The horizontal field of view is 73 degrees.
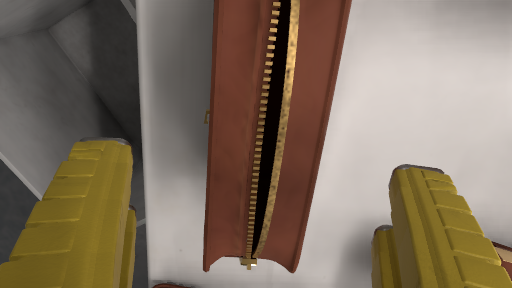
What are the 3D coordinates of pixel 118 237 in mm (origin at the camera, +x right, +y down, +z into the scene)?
(-35, 24, 89)

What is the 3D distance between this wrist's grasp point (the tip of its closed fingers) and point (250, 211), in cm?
3.9

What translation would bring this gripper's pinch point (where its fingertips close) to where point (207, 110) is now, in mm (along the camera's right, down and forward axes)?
(-28, -42, 48)

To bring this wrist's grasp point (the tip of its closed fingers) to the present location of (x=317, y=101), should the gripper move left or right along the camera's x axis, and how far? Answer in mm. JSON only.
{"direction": "right", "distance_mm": 27}

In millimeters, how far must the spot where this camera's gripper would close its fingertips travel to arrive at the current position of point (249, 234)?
54

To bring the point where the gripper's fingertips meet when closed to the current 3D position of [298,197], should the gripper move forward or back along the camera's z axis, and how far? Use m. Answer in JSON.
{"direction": "forward", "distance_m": 0.037}

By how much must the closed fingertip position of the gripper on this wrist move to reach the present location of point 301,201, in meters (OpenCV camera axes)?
(0.022, 0.007, 0.038)

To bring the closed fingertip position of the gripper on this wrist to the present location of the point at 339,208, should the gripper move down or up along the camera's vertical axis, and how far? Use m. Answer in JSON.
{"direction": "down", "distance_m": 0.038}

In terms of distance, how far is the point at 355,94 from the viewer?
0.282 meters

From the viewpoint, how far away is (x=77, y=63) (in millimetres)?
1020

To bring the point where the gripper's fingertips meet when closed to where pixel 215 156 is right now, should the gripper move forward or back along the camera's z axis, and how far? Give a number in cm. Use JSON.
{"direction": "forward", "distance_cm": 2.5}

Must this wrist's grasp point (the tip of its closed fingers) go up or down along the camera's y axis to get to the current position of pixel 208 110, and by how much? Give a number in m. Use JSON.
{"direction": "up", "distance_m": 0.042}

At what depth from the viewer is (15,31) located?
0.811 meters

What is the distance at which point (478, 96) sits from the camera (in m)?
0.282

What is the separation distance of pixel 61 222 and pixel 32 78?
0.918 meters

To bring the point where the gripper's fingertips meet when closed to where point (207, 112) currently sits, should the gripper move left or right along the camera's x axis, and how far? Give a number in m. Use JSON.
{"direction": "left", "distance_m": 0.028}

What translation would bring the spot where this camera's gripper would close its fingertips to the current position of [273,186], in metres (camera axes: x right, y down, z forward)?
(0.007, -0.002, 0.032)
